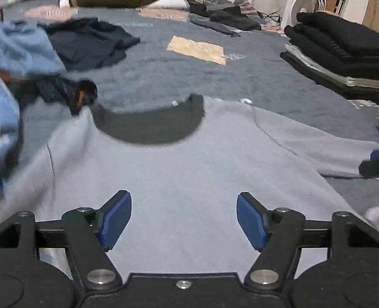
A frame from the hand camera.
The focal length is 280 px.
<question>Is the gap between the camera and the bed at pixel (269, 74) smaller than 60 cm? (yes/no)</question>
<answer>no</answer>
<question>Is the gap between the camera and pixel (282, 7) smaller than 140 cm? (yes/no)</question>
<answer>no</answer>
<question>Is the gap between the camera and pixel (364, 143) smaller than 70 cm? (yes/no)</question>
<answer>yes</answer>
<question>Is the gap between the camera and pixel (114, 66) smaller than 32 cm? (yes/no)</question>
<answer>no</answer>
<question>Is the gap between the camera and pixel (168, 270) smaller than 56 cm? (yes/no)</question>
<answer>yes</answer>
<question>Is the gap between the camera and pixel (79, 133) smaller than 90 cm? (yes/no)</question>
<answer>yes</answer>
